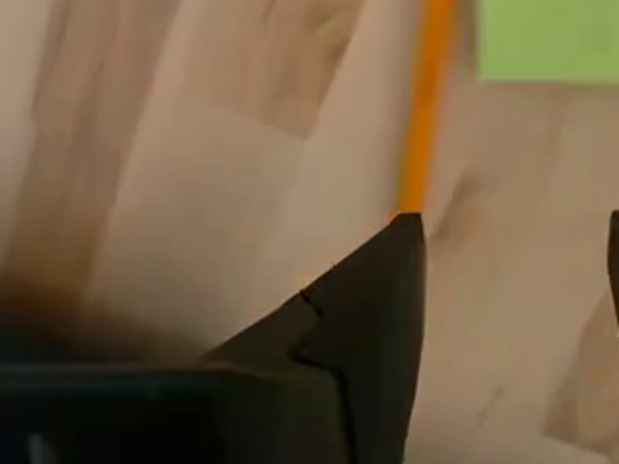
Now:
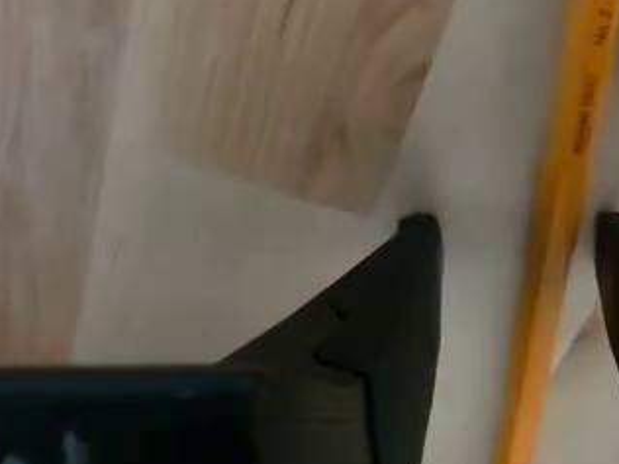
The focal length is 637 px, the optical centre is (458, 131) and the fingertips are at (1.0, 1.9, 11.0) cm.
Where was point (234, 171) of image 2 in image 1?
[227, 105]
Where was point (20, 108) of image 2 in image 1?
[105, 59]
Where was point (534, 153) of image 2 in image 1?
[403, 102]
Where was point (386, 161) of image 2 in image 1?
[319, 100]
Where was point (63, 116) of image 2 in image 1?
[129, 66]
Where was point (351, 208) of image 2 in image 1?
[297, 132]
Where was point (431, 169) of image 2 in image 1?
[345, 111]
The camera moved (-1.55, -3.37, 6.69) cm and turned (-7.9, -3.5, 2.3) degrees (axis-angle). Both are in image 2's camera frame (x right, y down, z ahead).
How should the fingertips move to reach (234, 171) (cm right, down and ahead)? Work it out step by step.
Match in image 1: (227, 105)
Lens distortion: small
Corrected for the turn = (227, 105) rotated by (7.9, 3.5, -2.3) degrees = (265, 26)
Shift in y = 26 - 171 = -145 px
Pixels from centre = 26 - 131 = -105 px
Depth = (focal length × move down - pixels from centre × move ahead) / shift = (637 × (-3.37) - (-105) × 6.69) / (-145) = (-2146.69 - (-702.45)) / (-145) = -1444.24 / (-145) = 10.0 cm
Right of the camera = (x - centre x) × depth / focal length = (234 - 458) × 10.0 / 637 = -3.5 cm
Down from the camera = (y - centre y) × depth / focal length = (171 - 131) × 10.0 / 637 = 0.6 cm
From the fingertips = (right, down, depth) - fingertips = (-3.5, 0.6, 10.0) - (1.0, 1.9, 11.0) = (-4.5, -1.3, -1.0) cm
Between the fingers? maybe
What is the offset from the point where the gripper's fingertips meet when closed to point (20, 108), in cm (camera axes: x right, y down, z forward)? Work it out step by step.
Match in image 1: (105, 59)
Lens distortion: small
Corrected for the turn = (105, 59) rotated by (7.9, 3.5, -2.3) degrees = (142, -15)
Shift in y = -15 - 108 = -123 px
Pixels from centre = -15 - 131 = -146 px
Depth = (focal length × move down - pixels from centre × move ahead) / shift = (637 × (-3.37) - (-146) × 6.69) / (-123) = (-2146.69 - (-976.74)) / (-123) = -1169.95 / (-123) = 9.5 cm
Right of the camera = (x - centre x) × depth / focal length = (20 - 458) × 9.5 / 637 = -6.5 cm
Down from the camera = (y - centre y) × depth / focal length = (108 - 131) × 9.5 / 637 = -0.3 cm
From the fingertips = (right, down, depth) - fingertips = (-6.5, -0.3, 9.5) - (1.0, 1.9, 11.0) = (-7.5, -2.2, -1.5) cm
Between the fingers? no
